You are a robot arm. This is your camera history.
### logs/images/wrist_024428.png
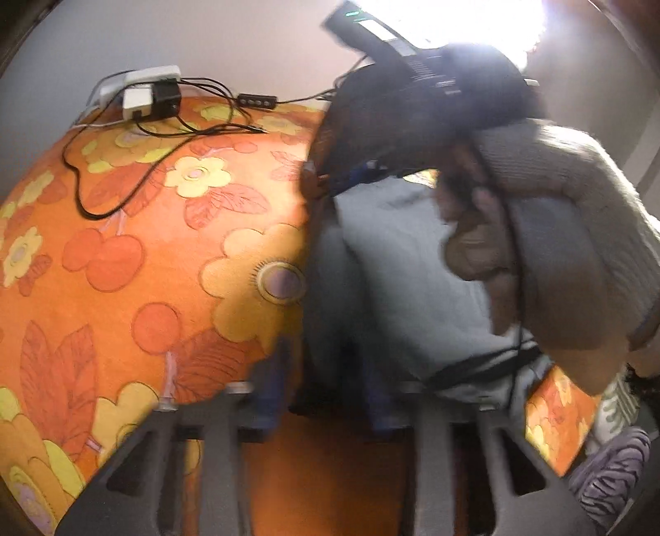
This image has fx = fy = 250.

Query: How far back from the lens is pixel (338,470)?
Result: 10.3 cm
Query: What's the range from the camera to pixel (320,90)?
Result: 37.0 cm
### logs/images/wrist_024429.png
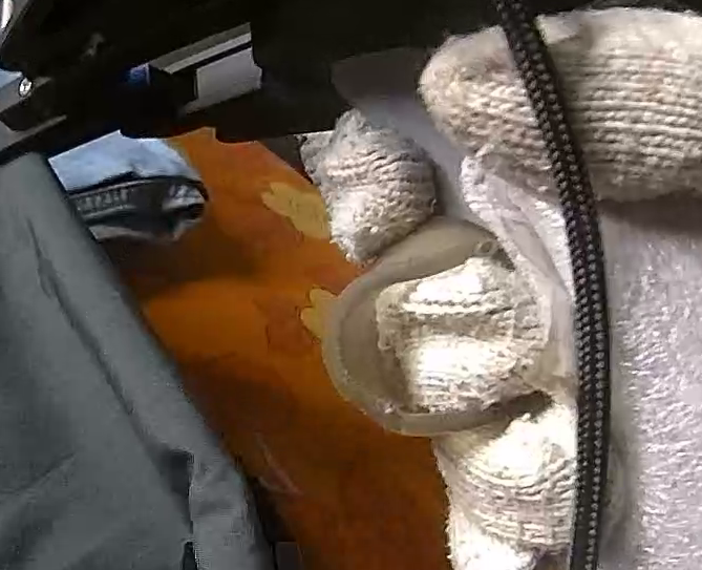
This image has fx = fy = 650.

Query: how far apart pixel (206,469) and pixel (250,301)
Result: 19.7 cm
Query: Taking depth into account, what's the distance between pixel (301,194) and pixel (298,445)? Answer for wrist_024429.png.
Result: 23.1 cm
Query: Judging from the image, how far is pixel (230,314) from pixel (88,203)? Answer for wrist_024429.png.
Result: 8.7 cm
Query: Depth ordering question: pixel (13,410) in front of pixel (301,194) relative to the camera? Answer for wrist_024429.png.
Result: Yes
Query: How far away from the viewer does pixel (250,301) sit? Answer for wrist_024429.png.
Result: 30.2 cm
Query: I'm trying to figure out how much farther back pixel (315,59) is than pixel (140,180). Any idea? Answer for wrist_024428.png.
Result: 13.7 cm
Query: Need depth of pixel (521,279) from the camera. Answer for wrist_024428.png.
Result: 7.9 cm
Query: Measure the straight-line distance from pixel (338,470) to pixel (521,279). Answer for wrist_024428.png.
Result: 12.7 cm
